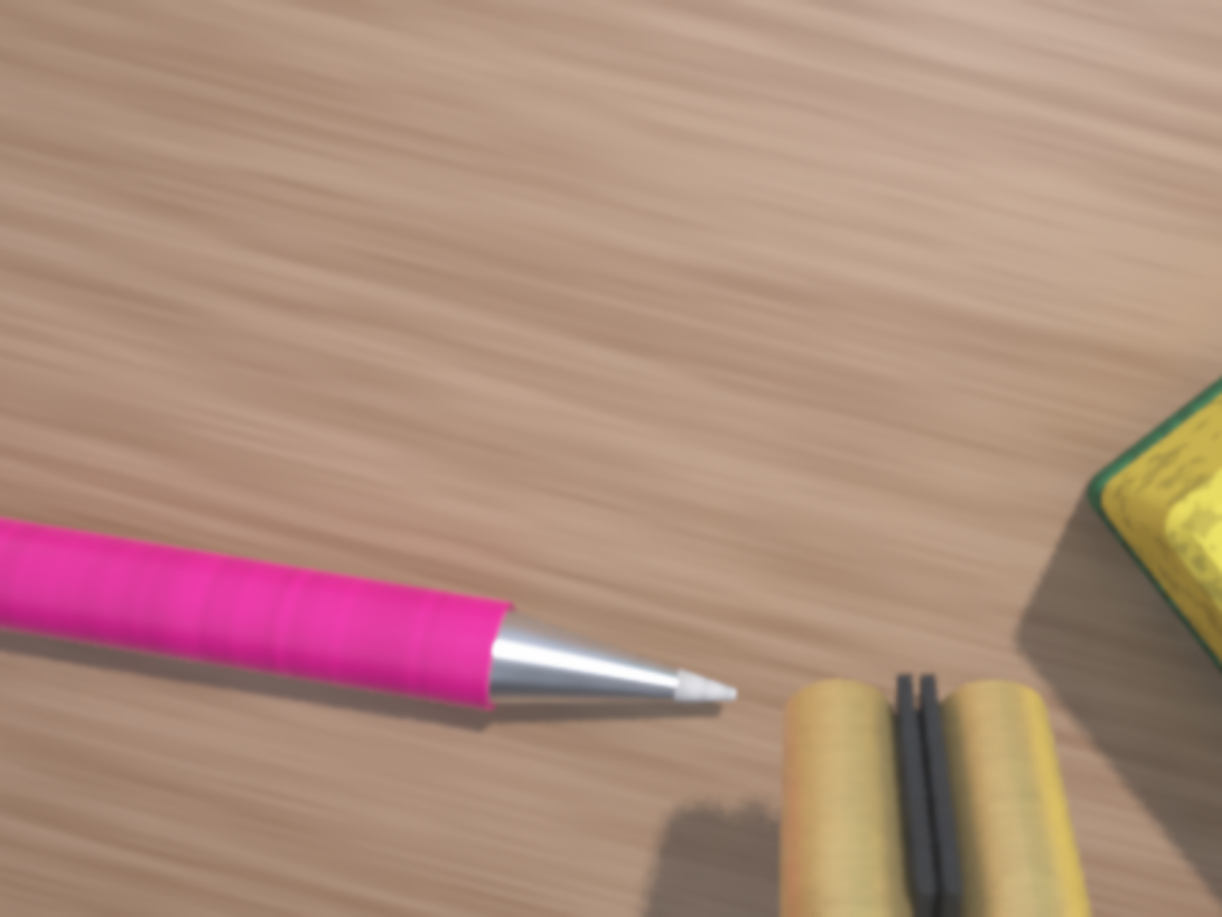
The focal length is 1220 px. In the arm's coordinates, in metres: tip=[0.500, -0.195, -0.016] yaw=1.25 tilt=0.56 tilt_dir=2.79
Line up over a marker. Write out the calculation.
Marker: pixel (278, 620)
Where the gripper would land: (870, 606)
Offset right in the image ≈ -0.069 m
Offset up in the image ≈ 0.001 m
Image right, in the arm's axes = (cos(yaw), sin(yaw)) = (cos(1.25), sin(1.25)) = (0.315, 0.949)
Image up, in the arm's axes = (-sin(yaw), cos(yaw)) = (-0.949, 0.315)
Move = offset right × image right + offset up × image up = -0.069 × (0.315, 0.949) + 0.001 × (-0.949, 0.315) = (-0.023, -0.065) m
Goal = tip + move = (0.500, -0.195) + (-0.023, -0.065) = (0.477, -0.260) m
Length of the move = √((-0.023)² + (-0.065)²) = 0.069 m
Already lined up (within 0.02 m)? 0.069 ≥ 0.02, so no
